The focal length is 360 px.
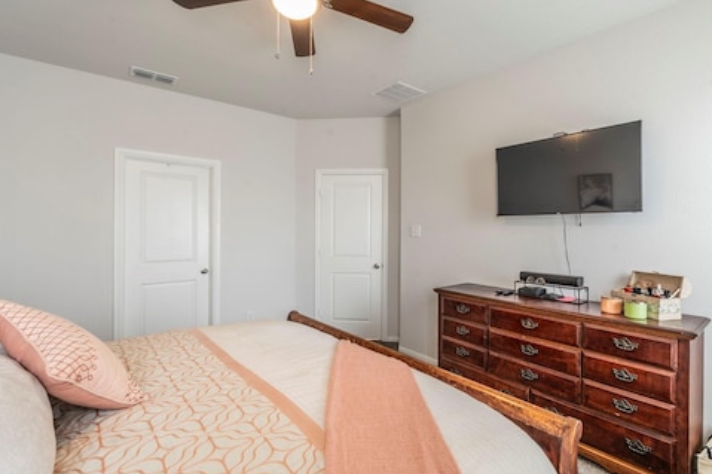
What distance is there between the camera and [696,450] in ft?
5.61

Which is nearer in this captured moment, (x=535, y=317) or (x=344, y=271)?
(x=535, y=317)

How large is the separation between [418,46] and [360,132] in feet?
5.45

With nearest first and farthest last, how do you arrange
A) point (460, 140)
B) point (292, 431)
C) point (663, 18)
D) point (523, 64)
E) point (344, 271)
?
1. point (292, 431)
2. point (663, 18)
3. point (523, 64)
4. point (460, 140)
5. point (344, 271)

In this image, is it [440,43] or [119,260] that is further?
[119,260]

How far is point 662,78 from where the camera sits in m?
1.98

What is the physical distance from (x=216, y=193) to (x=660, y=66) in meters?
3.73

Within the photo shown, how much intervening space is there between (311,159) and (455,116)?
71.3 inches

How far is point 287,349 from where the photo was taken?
1.73 metres

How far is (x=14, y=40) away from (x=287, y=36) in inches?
74.3

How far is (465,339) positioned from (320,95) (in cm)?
258

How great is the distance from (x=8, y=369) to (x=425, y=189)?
2.99m

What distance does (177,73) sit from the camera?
10.5ft

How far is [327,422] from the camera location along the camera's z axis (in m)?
1.02

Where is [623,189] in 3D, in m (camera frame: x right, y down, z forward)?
(1.57, -0.27, 2.00)

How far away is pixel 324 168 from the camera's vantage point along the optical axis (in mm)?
4260

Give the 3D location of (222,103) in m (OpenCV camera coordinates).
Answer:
(-1.34, -1.36, 3.87)

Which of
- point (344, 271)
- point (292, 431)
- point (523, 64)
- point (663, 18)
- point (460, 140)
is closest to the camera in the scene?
point (292, 431)

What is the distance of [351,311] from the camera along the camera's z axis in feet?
13.7

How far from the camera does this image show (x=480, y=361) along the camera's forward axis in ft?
7.81

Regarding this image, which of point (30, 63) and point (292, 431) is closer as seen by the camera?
point (292, 431)

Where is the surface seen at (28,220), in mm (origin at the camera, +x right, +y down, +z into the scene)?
(-2496, -118, 3028)

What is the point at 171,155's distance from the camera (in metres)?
3.61
